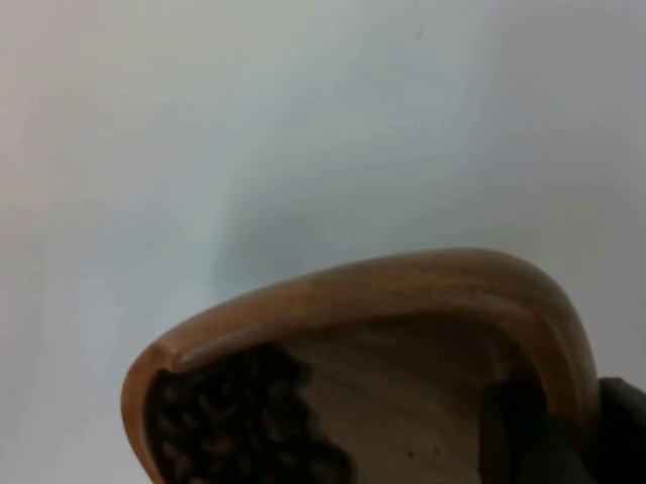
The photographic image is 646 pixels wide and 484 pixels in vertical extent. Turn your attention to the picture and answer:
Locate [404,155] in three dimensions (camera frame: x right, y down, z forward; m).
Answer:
(0.026, -0.033, 0.196)

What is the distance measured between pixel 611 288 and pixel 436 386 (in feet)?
0.279

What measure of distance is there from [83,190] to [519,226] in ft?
0.476

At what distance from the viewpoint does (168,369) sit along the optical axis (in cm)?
12.9

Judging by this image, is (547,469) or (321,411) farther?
(321,411)

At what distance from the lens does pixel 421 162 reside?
195 millimetres

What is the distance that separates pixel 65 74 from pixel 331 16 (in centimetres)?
9.4

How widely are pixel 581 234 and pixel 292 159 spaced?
0.093 meters

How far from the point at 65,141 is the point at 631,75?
0.184 m

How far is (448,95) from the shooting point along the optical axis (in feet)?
0.635

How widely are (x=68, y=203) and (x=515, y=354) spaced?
0.528 ft

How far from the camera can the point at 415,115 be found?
0.195 metres

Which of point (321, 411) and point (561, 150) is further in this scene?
point (561, 150)

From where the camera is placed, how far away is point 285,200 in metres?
0.202

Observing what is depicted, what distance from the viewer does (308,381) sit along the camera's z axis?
13.5cm

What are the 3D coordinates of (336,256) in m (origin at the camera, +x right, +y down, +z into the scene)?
(0.005, -0.001, 0.199)

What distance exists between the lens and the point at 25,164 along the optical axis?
0.709 ft

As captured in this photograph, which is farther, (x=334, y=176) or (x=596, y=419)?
(x=334, y=176)

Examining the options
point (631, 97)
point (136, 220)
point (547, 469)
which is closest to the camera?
point (547, 469)

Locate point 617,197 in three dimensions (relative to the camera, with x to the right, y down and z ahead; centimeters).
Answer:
(8.8, -1.9, 18.6)

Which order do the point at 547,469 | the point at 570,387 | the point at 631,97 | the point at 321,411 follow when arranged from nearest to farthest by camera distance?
the point at 547,469 < the point at 570,387 < the point at 321,411 < the point at 631,97

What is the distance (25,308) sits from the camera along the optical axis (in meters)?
0.216

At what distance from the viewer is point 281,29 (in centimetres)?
20.2
